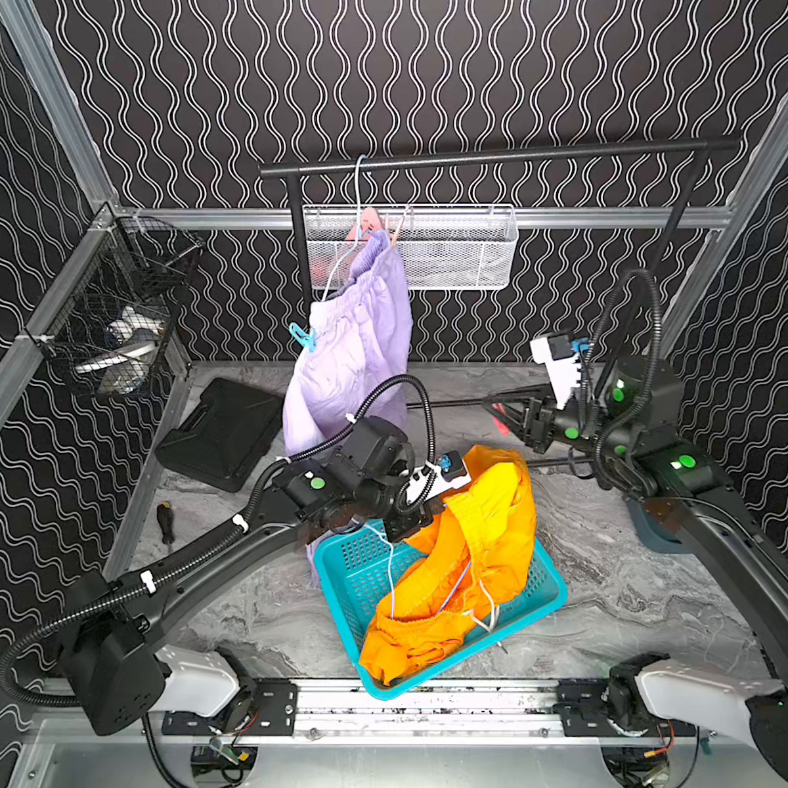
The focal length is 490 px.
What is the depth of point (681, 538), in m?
0.506
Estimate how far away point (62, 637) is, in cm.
44.0
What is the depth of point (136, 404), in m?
1.069
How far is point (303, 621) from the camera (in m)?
0.847
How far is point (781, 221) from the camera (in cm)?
84.8
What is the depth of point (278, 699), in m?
0.766
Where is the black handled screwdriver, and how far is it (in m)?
(165, 513), 0.959 m
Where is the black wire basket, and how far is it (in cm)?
(110, 333), 85.8 cm
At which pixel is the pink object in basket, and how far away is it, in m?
(370, 220), 0.901 m
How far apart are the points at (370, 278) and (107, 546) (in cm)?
74.7
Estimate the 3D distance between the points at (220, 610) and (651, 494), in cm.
71.6
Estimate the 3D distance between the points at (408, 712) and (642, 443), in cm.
55.4
